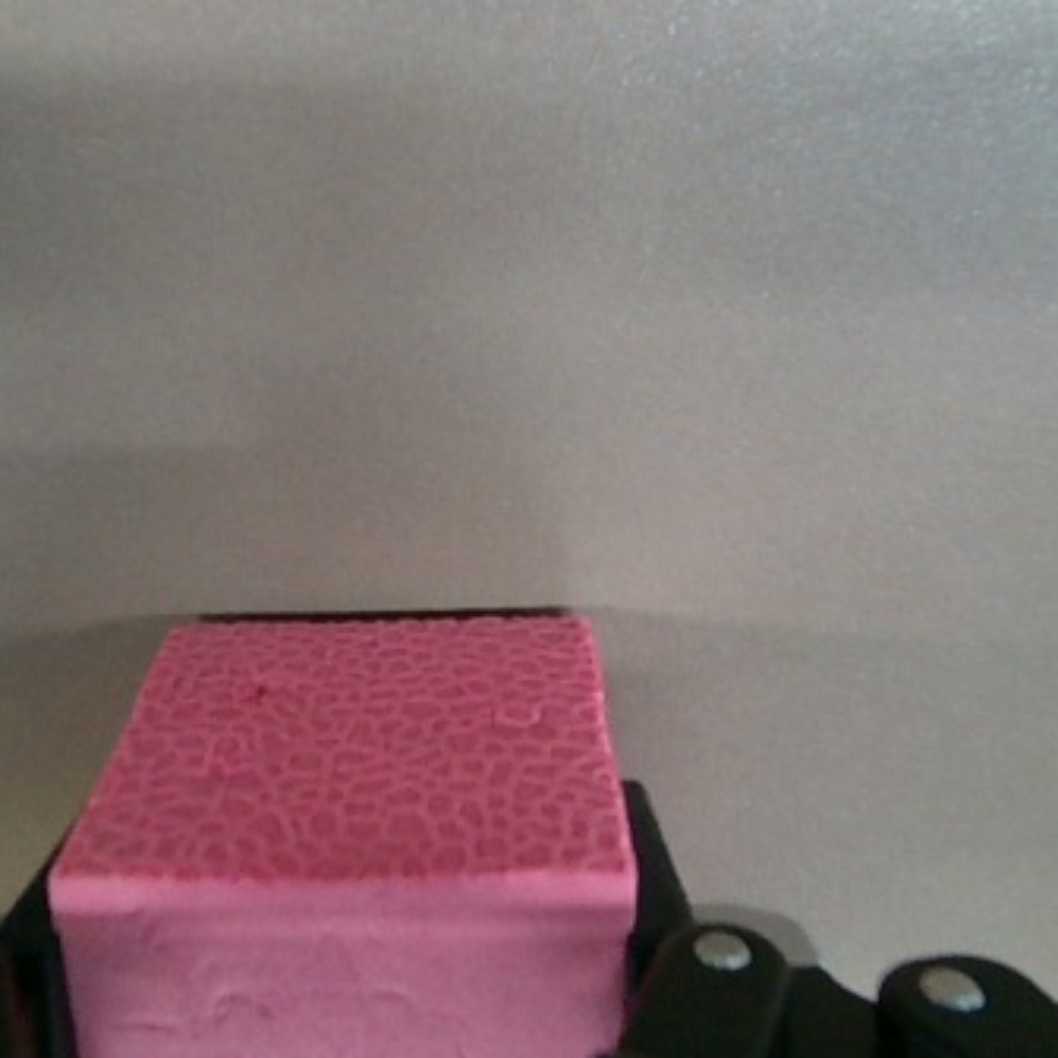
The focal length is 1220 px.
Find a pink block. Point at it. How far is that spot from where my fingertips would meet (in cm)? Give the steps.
Where the fingertips would meet: pixel (368, 835), depth ≈ 16.4 cm
Pink block: pixel (347, 876), depth ≈ 11.0 cm
Forward = object depth − fingertip depth = 11.0 − 16.4 = -5.4 cm
Right of the fingertips ≈ 0.2 cm
Down from the fingertips ≈ -1.6 cm
Distance = √(forward² + right² + down²) = √((-5.4)² + 0.2² + (-1.6)²) = 5.6 cm
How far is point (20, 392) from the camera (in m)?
0.167
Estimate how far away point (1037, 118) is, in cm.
15.7
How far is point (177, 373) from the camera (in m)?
0.166
